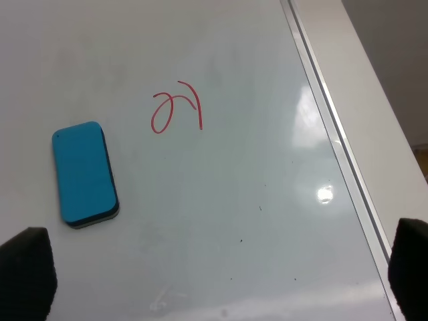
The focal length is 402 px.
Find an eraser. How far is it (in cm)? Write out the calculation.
Pixel: (85, 172)
Opposite edges: (57, 181), (110, 169)
Span in pixels = √((110 − 57)² + (181 − 169)²) = 54 px
True span ≈ 5.2 cm
Depth = focal length × true span / span in pixels = 402 × 5.2 / 54 = 38.7 cm
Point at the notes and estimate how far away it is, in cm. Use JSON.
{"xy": [176, 107], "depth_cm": 45.8}
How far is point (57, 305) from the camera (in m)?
0.340
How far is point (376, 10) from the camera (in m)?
0.761
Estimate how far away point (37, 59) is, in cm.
51.6
